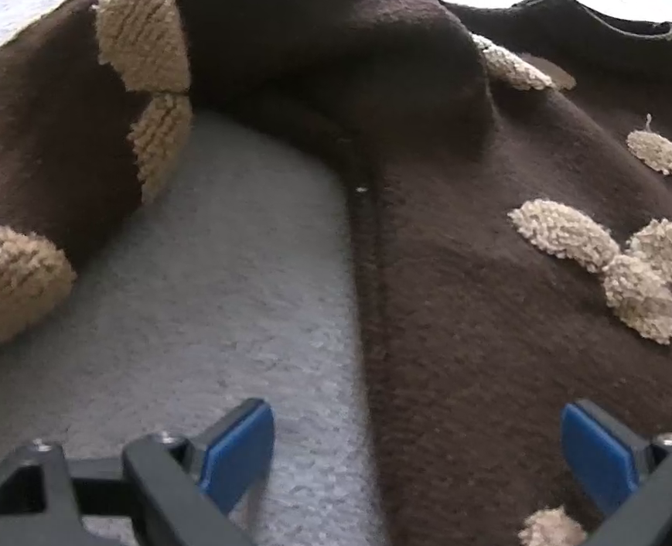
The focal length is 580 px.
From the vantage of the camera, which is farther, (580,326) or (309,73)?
(309,73)

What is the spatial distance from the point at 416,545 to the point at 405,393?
0.142 ft

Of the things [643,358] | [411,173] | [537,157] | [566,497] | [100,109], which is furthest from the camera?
[537,157]

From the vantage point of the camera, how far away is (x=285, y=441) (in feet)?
0.52

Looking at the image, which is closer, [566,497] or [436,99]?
[566,497]

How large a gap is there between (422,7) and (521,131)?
0.258 ft

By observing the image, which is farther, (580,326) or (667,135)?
(667,135)

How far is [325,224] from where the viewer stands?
212mm

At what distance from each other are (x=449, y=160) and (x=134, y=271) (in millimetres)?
129

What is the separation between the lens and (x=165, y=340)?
0.17m

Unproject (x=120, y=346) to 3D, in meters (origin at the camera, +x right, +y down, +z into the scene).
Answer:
(-0.066, 0.022, 0.165)

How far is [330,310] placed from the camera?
0.619 ft

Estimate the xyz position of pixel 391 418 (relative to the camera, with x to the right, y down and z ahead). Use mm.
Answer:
(15, 40, 156)

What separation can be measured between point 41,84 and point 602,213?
23.1 centimetres

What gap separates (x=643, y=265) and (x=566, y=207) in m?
0.04

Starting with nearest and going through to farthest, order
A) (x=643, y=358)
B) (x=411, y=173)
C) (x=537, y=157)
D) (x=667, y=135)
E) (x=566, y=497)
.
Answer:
(x=566, y=497) < (x=643, y=358) < (x=411, y=173) < (x=537, y=157) < (x=667, y=135)

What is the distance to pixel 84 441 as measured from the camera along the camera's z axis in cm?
14.5

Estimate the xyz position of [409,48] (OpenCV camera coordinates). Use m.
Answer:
(0.029, -0.095, 0.230)

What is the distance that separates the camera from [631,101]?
0.32 m

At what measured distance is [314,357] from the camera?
0.578ft

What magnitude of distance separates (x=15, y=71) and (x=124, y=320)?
3.58 inches

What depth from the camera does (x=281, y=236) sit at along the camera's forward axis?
0.673 ft

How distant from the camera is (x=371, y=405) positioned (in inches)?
6.54
